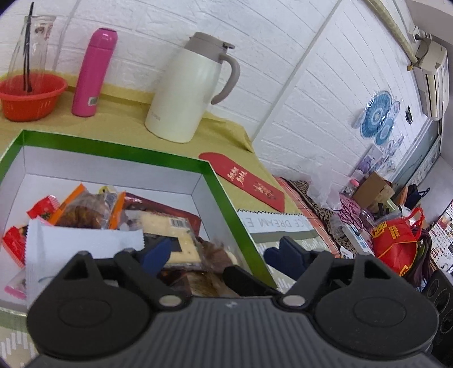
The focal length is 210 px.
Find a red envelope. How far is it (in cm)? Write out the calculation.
Pixel: (243, 180)
Opposite edges: (202, 153), (284, 204)
Size in pixels = √((284 − 202)² + (204 − 153)²) = 97 px
Actual size ≈ 23.2 cm
Distance = focal length × actual size ÷ size in pixels = 210 × 23.2 ÷ 97 = 50.2 cm
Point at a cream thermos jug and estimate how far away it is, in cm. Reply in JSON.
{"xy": [187, 91], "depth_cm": 41.4}
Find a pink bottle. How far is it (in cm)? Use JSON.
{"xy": [92, 74], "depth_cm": 31.6}
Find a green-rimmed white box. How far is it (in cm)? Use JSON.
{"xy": [218, 187], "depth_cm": 28.6}
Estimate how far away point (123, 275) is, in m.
0.07
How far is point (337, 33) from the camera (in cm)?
53.7
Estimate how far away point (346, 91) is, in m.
0.74
